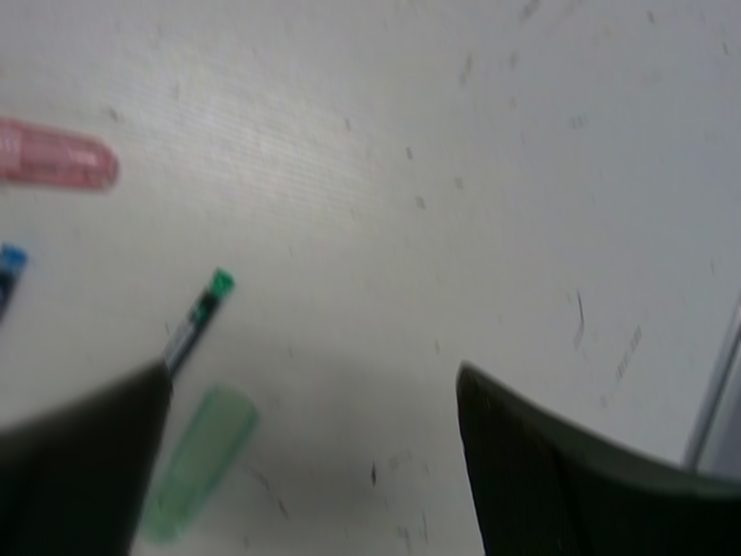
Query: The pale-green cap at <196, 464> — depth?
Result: 24.8 cm
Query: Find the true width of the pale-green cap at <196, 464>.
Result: 2.6 cm
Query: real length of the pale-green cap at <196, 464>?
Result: 8.8 cm
